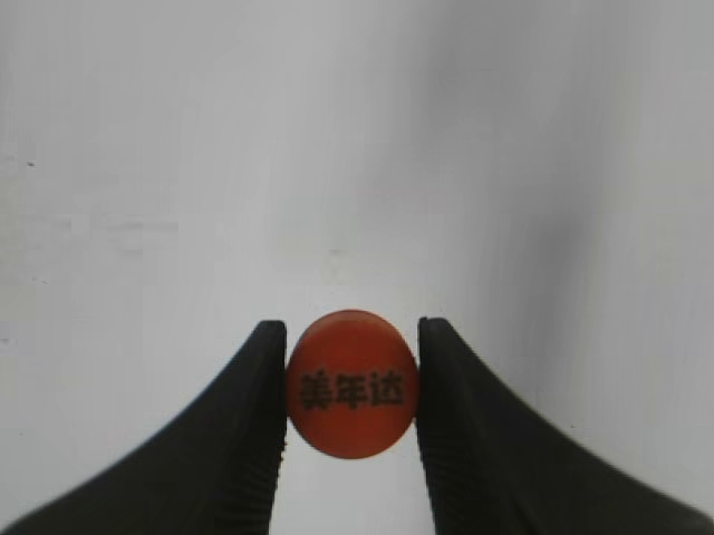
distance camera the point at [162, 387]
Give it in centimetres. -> 27.3 centimetres
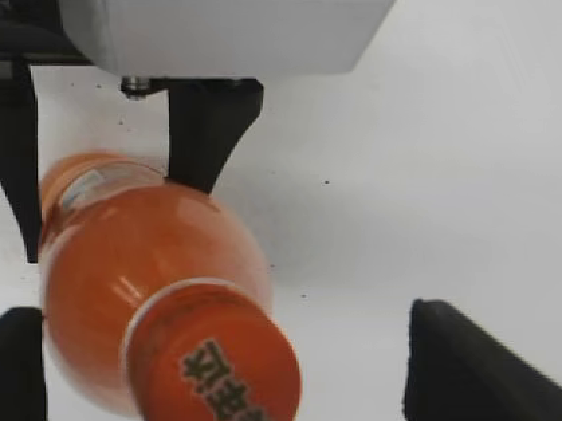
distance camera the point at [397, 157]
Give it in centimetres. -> 40.0 centimetres
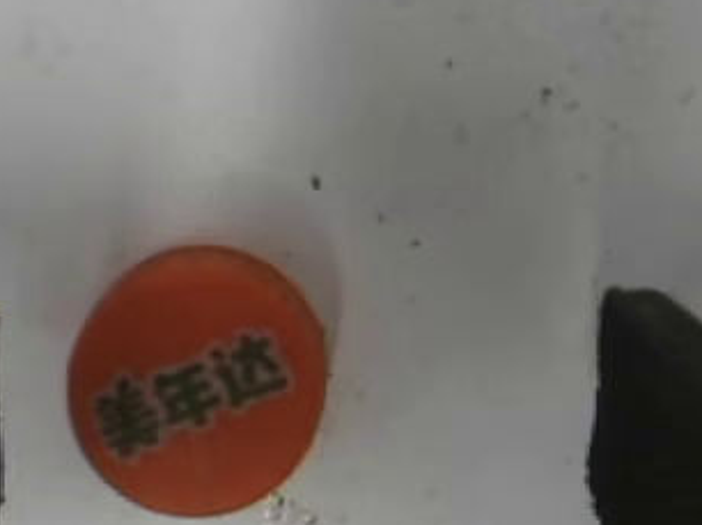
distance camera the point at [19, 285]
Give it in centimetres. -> 14.1 centimetres
